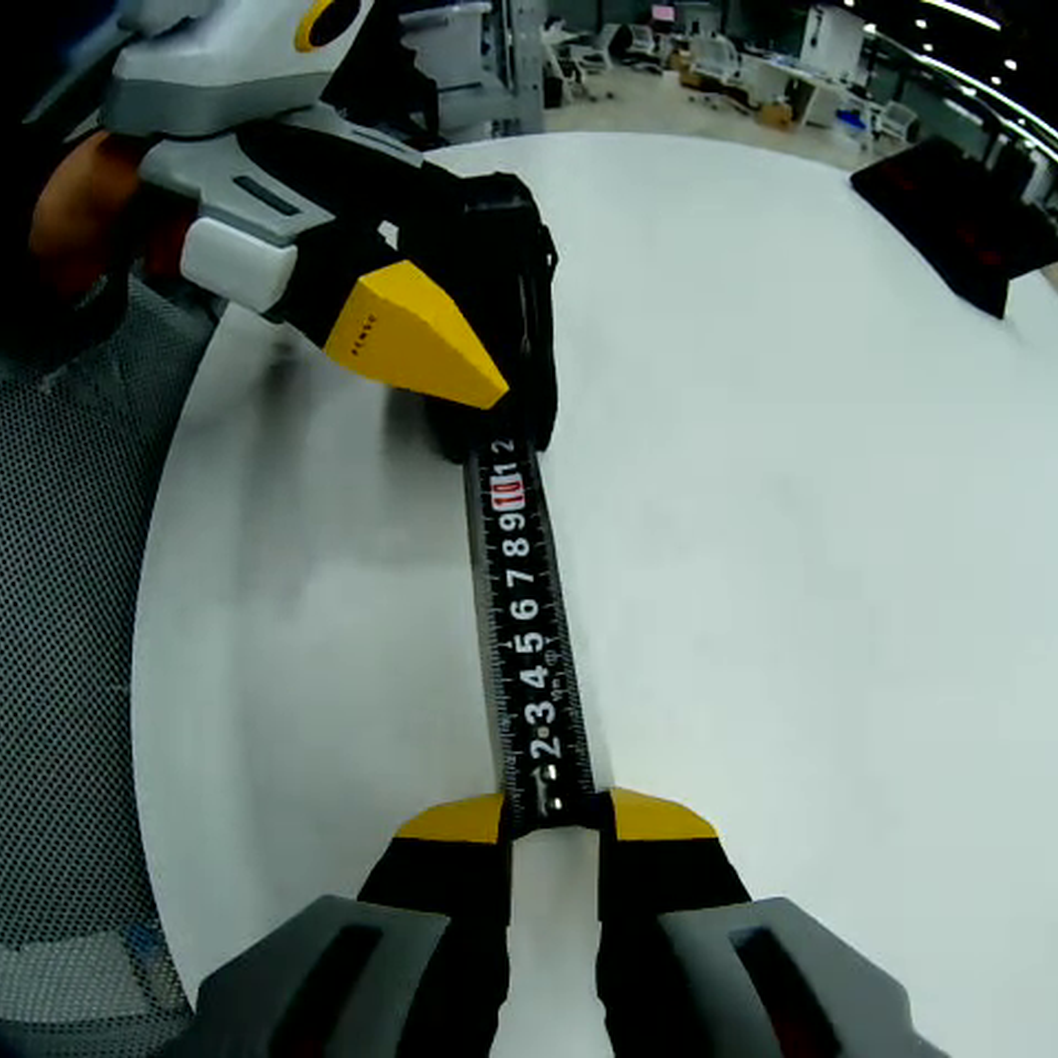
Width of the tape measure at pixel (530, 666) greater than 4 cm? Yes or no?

no

